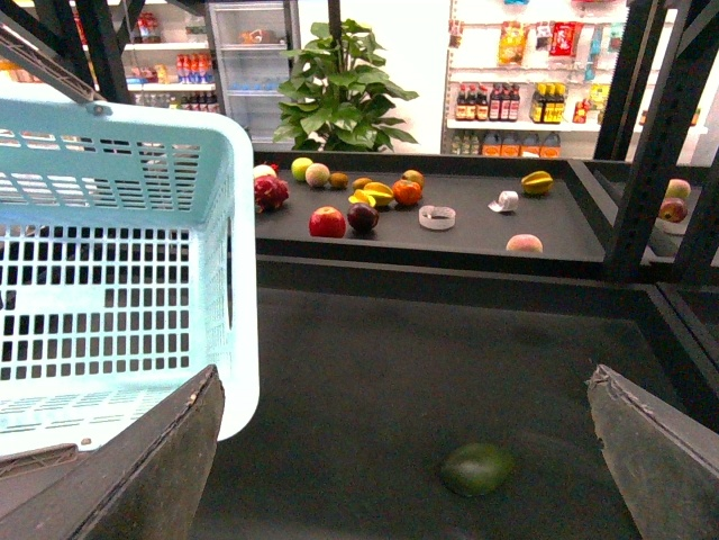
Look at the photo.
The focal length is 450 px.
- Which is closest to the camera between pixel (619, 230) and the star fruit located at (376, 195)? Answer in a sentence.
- Comparing pixel (619, 230) with the star fruit located at (376, 195), the nearer to the camera is pixel (619, 230).
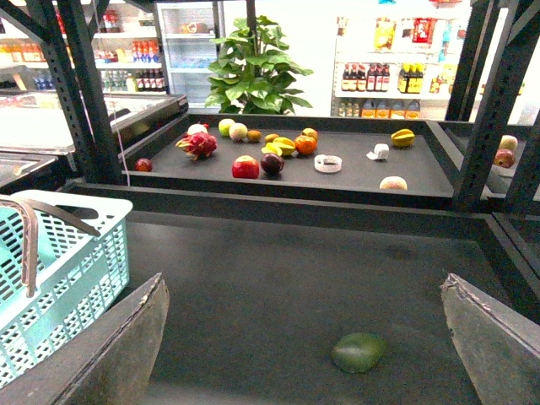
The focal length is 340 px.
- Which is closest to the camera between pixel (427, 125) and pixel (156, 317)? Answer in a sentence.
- Comparing pixel (427, 125) with pixel (156, 317), the nearer to the camera is pixel (156, 317).
